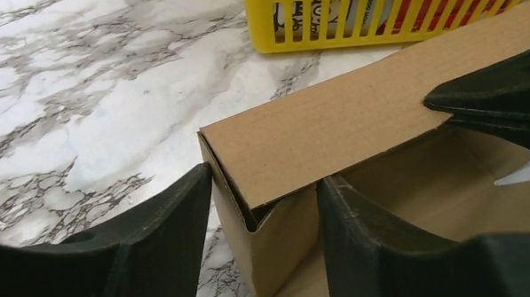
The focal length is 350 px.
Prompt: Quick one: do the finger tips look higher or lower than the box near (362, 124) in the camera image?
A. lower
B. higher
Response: A

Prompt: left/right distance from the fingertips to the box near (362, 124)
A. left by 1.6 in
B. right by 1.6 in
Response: B

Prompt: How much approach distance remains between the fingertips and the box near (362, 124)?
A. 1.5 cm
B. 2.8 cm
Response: A

